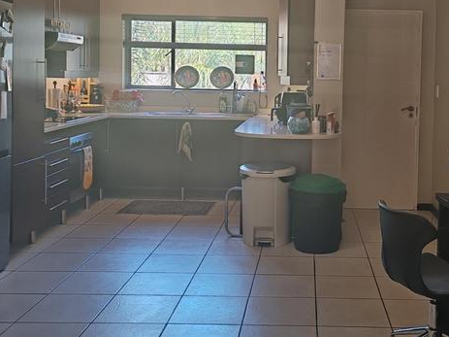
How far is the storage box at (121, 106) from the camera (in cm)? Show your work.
Edge pixels: (106, 105), (140, 106)
Actual size ~ 37.4 cm
Apparent size = sqrt((140 - 106)**2 + (106 - 105)**2) = 34 px
Focal length ~ 610 px
Distance = focal length * actual size / apparent size = 610 * 37.4 / 34 = 671.0 cm
